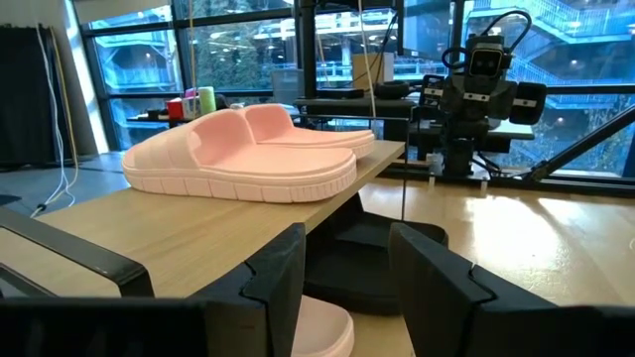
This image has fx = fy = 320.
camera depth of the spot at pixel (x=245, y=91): 344.7 cm
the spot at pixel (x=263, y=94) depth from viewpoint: 340.6 cm
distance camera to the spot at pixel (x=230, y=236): 21.3 cm
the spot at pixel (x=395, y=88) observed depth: 108.3 cm
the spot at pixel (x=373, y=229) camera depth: 46.1 cm
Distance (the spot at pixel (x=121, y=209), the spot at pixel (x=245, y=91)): 339.6 cm
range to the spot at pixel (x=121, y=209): 26.2 cm
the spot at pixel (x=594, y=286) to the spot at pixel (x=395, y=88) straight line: 83.8 cm
